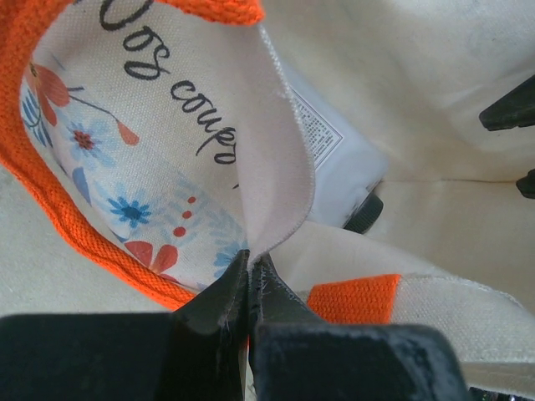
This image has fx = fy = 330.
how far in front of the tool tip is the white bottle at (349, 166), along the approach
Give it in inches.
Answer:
3.3 inches or so.
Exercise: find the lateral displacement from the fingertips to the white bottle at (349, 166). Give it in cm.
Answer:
From here, 6.1 centimetres right.
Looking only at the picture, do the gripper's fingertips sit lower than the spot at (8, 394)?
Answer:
No.
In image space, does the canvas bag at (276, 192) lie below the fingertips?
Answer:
No.
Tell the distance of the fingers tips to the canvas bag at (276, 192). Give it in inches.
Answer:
About 1.6 inches straight-line.
